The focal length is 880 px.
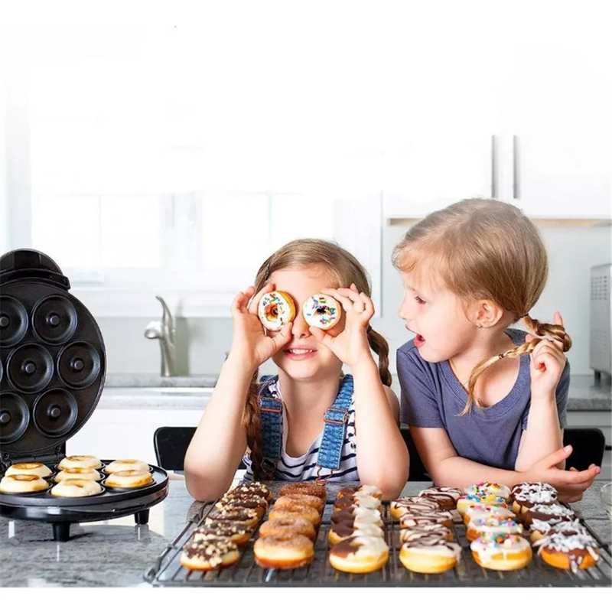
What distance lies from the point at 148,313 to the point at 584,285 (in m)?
1.93

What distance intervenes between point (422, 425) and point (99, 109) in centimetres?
240

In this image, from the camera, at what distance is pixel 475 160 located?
3.43m

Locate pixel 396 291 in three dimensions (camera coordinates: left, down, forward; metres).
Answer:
(-0.39, -0.06, 3.79)

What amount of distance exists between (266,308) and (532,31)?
2.17 metres

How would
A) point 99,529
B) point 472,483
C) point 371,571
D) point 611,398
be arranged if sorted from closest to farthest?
point 371,571 < point 99,529 < point 472,483 < point 611,398

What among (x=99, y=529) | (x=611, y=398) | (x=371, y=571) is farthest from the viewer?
(x=611, y=398)

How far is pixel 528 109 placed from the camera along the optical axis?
340cm

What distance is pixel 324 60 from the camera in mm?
3492

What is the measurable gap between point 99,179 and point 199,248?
1.69 feet

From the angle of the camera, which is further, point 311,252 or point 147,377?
point 147,377

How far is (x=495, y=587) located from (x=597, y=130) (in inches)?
108

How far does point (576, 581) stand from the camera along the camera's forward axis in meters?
1.01

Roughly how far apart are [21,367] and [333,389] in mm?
682

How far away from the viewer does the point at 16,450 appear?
1.47 meters

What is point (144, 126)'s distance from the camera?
364 cm

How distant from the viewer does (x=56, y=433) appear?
150 cm

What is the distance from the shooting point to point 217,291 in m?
3.80

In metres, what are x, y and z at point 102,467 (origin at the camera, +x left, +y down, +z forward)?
(0.34, 0.27, 1.45)

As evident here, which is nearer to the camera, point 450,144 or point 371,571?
point 371,571

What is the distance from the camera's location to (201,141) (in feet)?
11.8

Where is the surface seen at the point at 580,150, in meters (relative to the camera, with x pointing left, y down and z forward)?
(-1.06, -0.60, 3.40)

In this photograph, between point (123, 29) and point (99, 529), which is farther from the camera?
point (123, 29)
